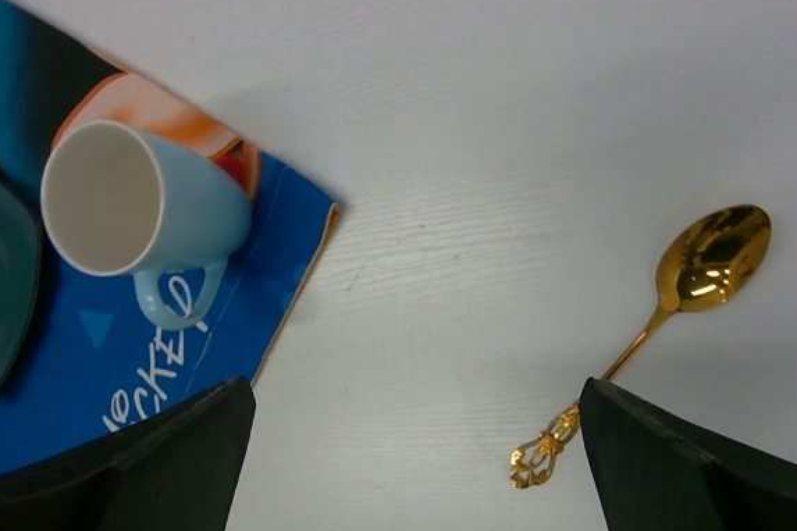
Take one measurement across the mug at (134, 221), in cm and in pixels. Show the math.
Physical span ~ 8.0 cm
Edges: (107, 275), (174, 144)
Span in the image = sqrt((174 - 107)**2 + (275 - 144)**2) = 147 px
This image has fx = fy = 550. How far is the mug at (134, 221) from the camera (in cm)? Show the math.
Distance = focal length * physical span / span in the image = 550 * 8.0 / 147 = 29.9 cm
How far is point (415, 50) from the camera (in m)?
0.341
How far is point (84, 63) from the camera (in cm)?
40.3
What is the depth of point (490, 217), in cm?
33.4
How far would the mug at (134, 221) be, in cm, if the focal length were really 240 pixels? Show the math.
Distance = focal length * physical span / span in the image = 240 * 8.0 / 147 = 13.1 cm
